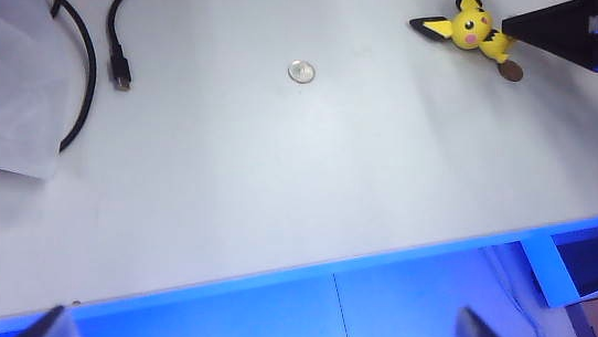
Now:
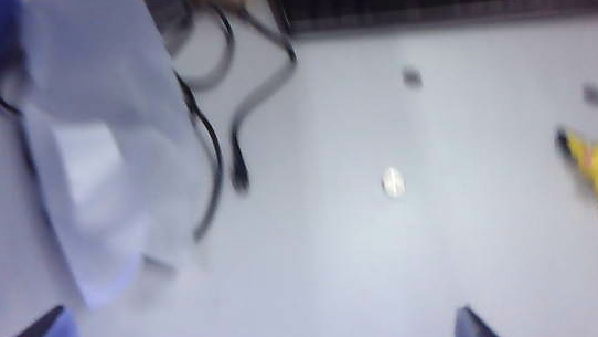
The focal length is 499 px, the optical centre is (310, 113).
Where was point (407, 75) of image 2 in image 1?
out of view
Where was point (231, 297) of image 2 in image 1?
[112, 207]
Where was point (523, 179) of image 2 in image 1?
[436, 63]
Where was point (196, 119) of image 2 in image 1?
[60, 8]
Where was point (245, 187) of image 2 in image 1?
[126, 82]
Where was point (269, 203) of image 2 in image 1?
[156, 101]
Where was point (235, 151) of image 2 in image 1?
[112, 42]
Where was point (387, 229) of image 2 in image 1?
[292, 122]
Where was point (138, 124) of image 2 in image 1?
out of view
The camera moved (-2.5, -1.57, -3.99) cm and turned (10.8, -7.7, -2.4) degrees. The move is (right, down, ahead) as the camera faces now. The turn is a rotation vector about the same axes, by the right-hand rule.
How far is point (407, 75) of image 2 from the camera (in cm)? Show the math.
In image 1: out of view, so can't triangulate
Estimated depth ≈ 47.6 cm
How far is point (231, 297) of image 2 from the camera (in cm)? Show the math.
In image 1: (112, 207)
Lens distortion: small
Without the rotation = (112, 207) rotated by (-10.8, 7.7, 2.4) degrees = (172, 295)
Shift in x = 172 - 231 = -59 px
Pixels from centre = 172 - 310 = -138 px
Depth = (focal length · move right - pixels from centre · move ahead) / shift = (499 · (-2.5) - (-138) · (-3.99)) / (-59) = (-1247.5 - 550.62) / (-59) = -1798.12 / (-59) = 30.5 cm
